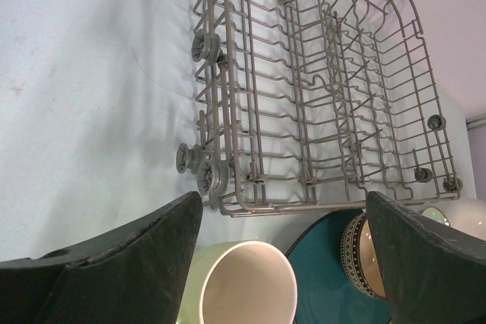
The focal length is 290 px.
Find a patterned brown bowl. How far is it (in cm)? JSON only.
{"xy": [360, 264], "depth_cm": 33.7}
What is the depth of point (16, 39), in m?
0.24
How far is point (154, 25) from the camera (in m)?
0.32
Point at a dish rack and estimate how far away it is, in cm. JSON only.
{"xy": [322, 121], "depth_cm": 46.0}
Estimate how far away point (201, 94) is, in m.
0.31
